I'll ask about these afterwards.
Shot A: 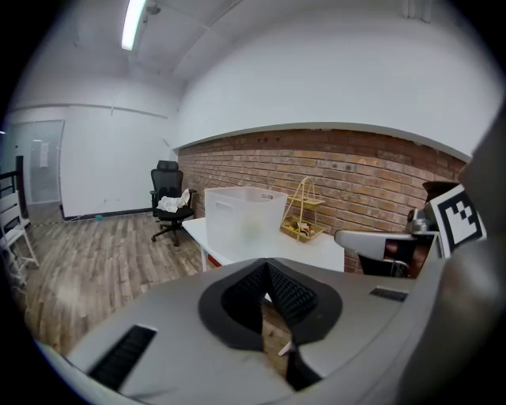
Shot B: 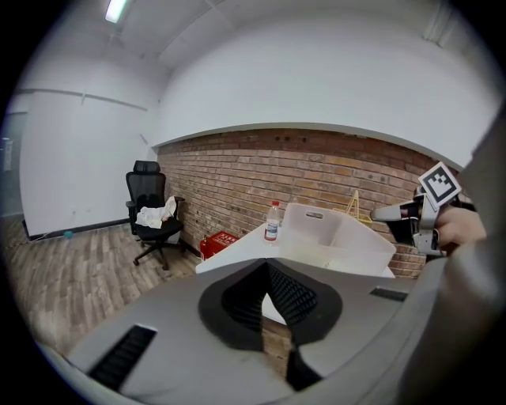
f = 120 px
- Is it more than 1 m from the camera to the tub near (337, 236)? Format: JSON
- {"result": false}
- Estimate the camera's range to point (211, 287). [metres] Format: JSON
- {"result_m": 0.06}
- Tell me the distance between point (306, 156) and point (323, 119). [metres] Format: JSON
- {"result_m": 0.24}
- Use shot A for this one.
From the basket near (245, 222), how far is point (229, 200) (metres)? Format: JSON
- {"result_m": 0.09}
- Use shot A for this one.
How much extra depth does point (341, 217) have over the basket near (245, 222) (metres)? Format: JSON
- {"result_m": 0.30}
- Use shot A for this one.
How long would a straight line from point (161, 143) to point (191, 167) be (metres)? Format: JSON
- {"result_m": 1.12}
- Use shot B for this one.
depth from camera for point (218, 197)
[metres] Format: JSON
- {"result_m": 1.07}
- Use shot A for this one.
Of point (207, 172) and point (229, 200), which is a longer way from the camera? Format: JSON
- {"result": "point (207, 172)"}
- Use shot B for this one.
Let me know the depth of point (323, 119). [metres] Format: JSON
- {"result_m": 0.52}
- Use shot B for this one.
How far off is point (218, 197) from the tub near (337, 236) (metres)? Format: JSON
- {"result_m": 0.96}
